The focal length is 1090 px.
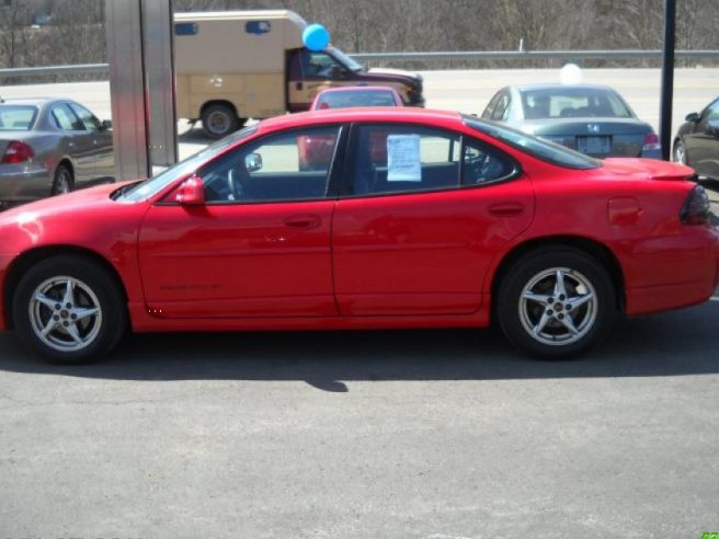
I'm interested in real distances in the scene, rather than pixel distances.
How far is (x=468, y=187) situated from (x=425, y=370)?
1.14 meters

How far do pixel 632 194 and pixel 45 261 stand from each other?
3.60 meters

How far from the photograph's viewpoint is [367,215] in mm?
6496

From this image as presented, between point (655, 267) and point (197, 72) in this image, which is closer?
point (655, 267)

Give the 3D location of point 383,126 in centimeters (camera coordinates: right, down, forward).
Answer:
(15, -89, 672)

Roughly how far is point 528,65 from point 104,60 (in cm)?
1778

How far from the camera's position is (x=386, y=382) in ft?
20.7

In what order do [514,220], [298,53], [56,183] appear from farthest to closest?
[298,53] > [56,183] > [514,220]

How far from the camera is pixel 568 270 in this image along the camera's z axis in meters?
6.50

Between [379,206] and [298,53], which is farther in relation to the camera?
[298,53]

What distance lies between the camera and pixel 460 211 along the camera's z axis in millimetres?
6491

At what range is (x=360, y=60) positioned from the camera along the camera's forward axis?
34.8 metres

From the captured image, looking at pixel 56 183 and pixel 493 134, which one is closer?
pixel 493 134

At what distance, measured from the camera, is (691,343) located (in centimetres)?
699

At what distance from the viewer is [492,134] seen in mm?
6772

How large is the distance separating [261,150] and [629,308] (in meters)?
2.46

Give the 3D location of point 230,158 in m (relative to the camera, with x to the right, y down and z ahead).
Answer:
(-0.80, -0.69, 6.72)

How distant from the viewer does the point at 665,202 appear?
6.57 m

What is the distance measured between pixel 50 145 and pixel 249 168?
21.6 feet

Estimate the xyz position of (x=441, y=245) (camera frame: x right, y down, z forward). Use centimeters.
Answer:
(49, -14, 649)

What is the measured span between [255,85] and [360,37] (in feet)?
77.3

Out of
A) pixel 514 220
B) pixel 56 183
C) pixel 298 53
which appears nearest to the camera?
pixel 514 220

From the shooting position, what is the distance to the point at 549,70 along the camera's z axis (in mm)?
35337
